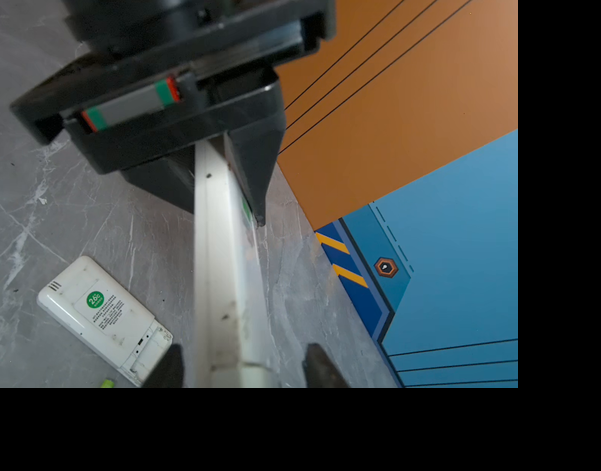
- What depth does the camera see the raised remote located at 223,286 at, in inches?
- 3.1 inches
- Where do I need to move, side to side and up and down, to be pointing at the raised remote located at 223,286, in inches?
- Left by 0.2 inches, up by 1.3 inches
